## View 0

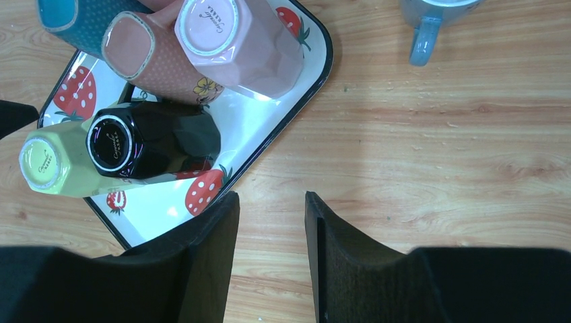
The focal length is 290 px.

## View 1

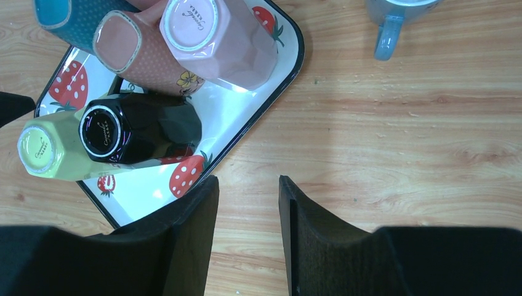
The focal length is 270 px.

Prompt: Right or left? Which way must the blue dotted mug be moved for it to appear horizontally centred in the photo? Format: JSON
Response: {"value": "right"}

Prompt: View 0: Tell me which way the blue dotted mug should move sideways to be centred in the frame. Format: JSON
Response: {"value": "right"}

